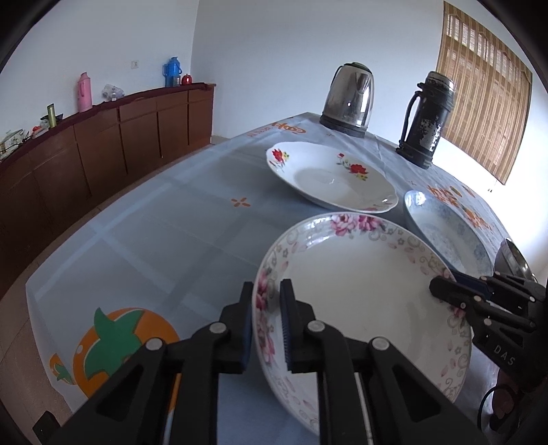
**Locate the tablecloth and estimate the distance from the camera (m). If something is missing from the image, reply "None".**
column 154, row 240, 0.159 m

**Give a pixel on the brown sideboard, and its distance along the optical axis in m. If something is missing from the image, reply "None".**
column 103, row 144, 1.138 m

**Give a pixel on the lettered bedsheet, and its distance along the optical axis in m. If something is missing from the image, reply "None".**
None

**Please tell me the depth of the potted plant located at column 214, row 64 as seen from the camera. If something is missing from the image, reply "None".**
None

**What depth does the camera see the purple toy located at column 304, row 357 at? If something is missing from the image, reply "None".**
None

